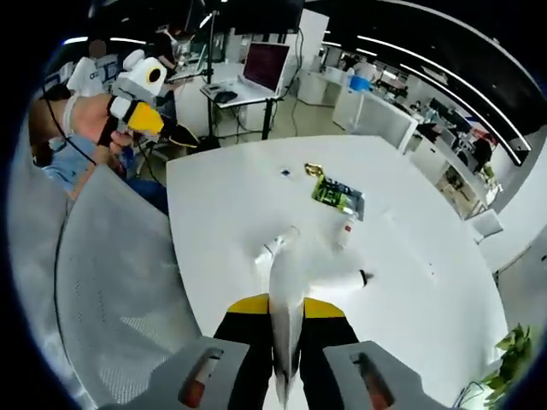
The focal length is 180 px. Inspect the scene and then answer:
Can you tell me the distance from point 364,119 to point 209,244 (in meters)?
1.25

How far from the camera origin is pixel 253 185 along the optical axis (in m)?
0.47

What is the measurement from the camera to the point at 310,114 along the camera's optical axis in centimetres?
291.7

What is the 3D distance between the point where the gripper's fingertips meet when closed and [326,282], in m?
0.20

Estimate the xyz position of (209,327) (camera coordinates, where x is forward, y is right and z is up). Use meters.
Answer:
(0.248, -0.130, -0.197)

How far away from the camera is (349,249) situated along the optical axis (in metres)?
0.40

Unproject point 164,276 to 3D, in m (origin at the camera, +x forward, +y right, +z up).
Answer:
(0.285, -0.239, -0.124)

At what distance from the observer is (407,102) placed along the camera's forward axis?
3.58 meters

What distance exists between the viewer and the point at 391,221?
0.49 m

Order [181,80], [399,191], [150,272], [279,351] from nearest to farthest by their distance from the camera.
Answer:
[279,351]
[150,272]
[399,191]
[181,80]

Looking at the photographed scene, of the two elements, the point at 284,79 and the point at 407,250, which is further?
the point at 284,79

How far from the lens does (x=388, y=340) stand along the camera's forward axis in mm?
271

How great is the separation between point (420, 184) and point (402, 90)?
5.21 meters

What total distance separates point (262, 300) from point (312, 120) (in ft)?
10.15

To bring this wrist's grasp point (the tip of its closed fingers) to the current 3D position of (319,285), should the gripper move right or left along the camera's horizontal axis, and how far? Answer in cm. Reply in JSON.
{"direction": "right", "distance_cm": 5.0}

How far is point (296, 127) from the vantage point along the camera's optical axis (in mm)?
2393

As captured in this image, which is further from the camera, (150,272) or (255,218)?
(255,218)

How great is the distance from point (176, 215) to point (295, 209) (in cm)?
29.2

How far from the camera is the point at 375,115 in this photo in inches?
38.21

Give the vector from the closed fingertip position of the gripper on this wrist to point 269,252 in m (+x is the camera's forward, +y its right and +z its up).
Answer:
(0.207, -0.040, -0.017)

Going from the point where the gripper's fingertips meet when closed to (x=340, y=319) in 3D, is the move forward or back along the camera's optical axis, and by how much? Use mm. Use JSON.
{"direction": "back", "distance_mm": 48}

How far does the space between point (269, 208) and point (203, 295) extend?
24.9cm

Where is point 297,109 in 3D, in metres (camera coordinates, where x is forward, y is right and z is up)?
(2.940, 0.220, 1.932)

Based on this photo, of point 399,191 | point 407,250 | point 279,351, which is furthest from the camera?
point 399,191

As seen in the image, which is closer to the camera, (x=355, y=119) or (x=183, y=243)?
(x=183, y=243)

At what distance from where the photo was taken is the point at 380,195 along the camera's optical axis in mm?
564

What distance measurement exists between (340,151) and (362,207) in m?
0.31
